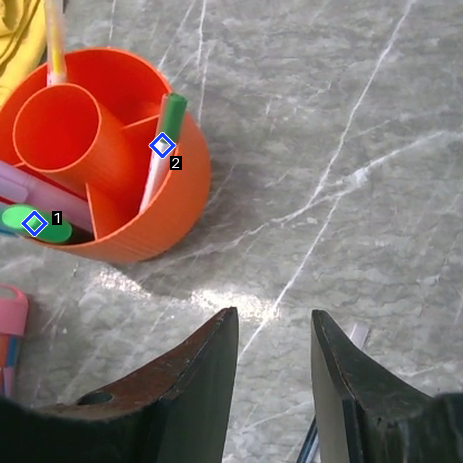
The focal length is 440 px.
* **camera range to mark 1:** 0.255 meters.
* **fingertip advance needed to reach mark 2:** 0.162 meters.
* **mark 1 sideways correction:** Left 0.144 meters.
